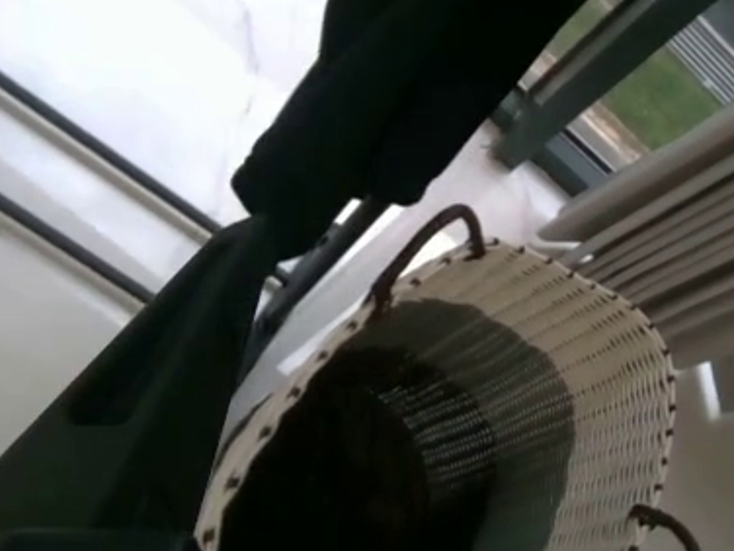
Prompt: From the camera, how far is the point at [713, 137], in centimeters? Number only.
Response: 94.4

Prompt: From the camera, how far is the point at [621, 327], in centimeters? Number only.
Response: 73.6

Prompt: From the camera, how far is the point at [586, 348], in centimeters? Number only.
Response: 77.2

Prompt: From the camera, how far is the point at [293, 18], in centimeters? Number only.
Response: 118.9

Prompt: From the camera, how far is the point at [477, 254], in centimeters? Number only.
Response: 67.1

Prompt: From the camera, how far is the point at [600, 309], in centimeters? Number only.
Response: 73.7

